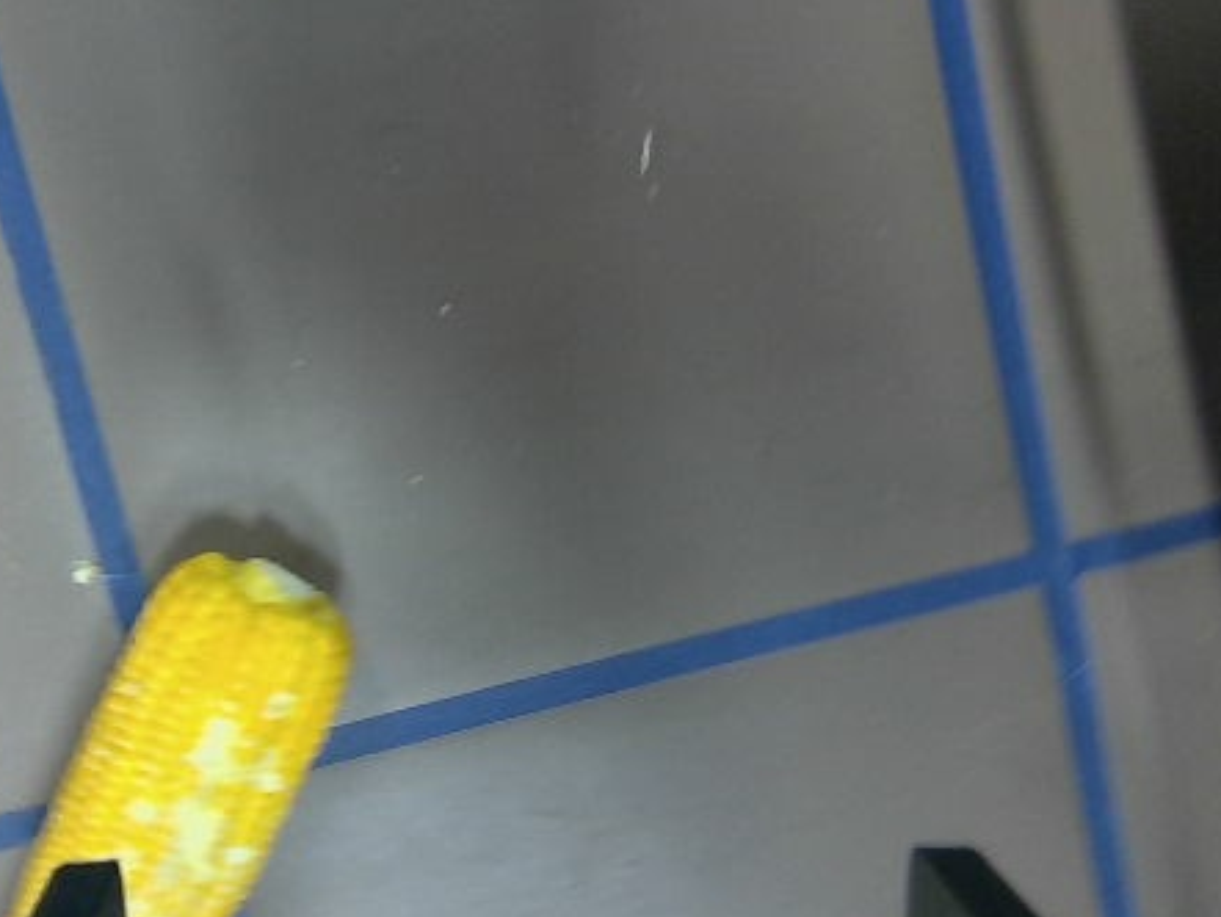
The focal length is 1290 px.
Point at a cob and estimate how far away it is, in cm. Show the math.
Pixel: (214, 719)
Edges: (73, 760), (267, 855)
Apparent size = sqrt((267 - 73)**2 + (855 - 760)**2) = 216 px
True size ~ 5.3 cm
Distance = focal length * true size / apparent size = 1290 * 5.3 / 216 = 31.7 cm
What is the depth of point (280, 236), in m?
0.32
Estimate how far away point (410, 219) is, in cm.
32.5
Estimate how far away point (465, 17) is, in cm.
32.1
